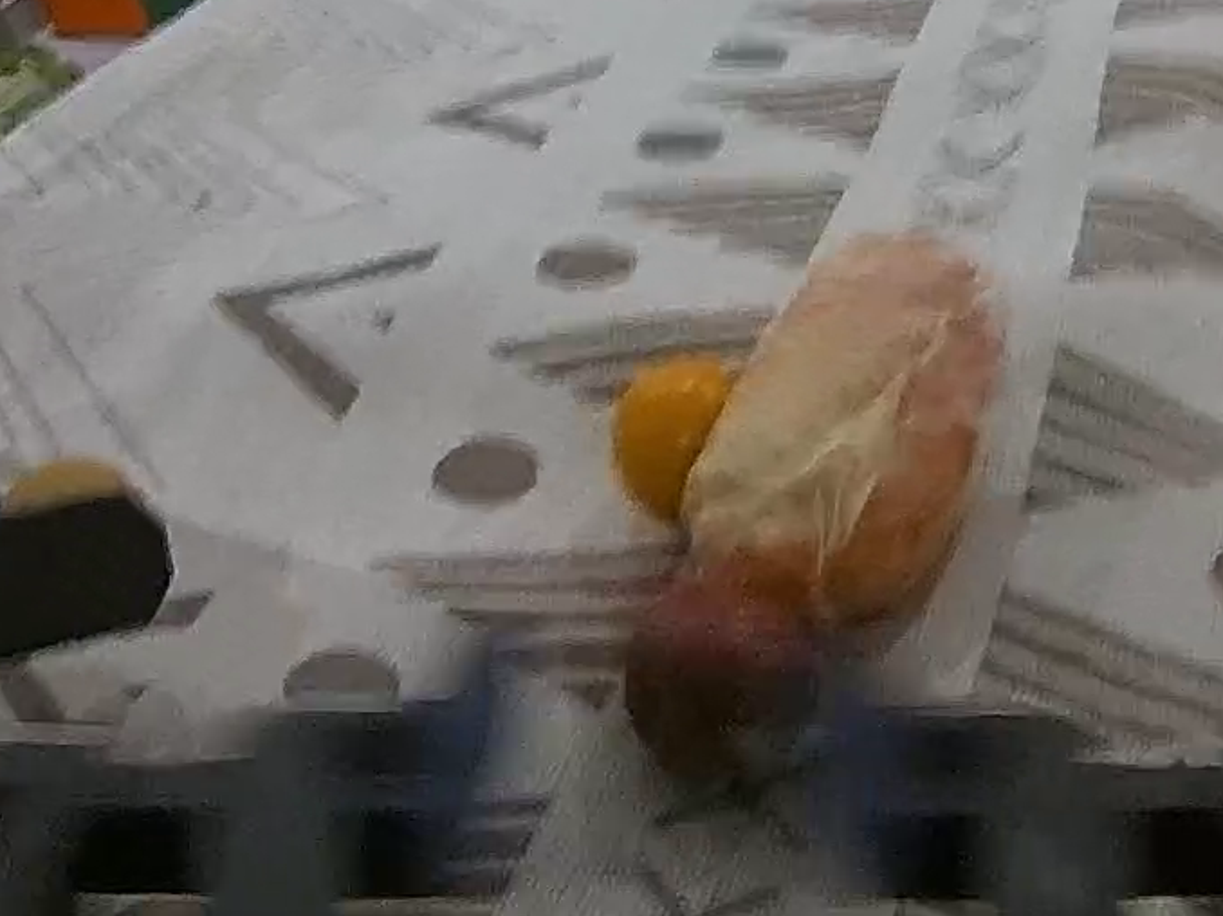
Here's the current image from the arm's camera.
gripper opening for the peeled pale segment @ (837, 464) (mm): 36
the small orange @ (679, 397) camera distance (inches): 7.6
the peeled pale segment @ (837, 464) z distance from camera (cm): 17.7
